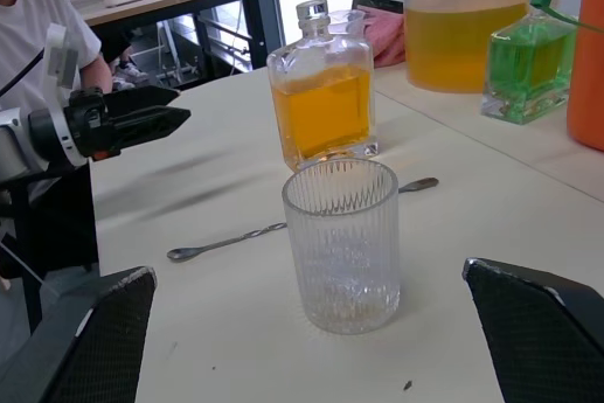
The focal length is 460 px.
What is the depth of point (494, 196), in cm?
38.7
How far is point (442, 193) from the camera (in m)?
0.406
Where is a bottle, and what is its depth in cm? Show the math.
Location: (320, 73)
Edges: (273, 91), (372, 73)
Span in pixels = sqrt((372 - 273)**2 + (91 - 73)**2) = 101 px
True span ~ 10.0 cm
Distance = focal length * true span / span in pixels = 460 * 10.0 / 101 = 45.5 cm
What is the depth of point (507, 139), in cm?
46.4
